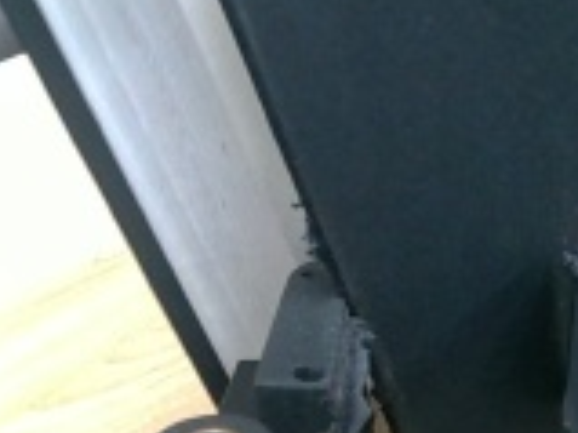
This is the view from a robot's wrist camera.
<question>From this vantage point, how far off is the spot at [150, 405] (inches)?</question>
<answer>Looks like 10.9 in.</answer>
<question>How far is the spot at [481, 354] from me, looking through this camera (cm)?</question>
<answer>Maybe 9.3 cm.</answer>
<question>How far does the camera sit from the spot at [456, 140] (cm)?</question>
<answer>Roughly 9.3 cm.</answer>
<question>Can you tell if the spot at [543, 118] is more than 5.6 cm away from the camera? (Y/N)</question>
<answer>Y</answer>
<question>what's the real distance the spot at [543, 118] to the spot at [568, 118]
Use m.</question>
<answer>The distance is about 0.004 m.</answer>
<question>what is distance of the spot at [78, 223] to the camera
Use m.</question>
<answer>About 0.357 m from the camera.</answer>
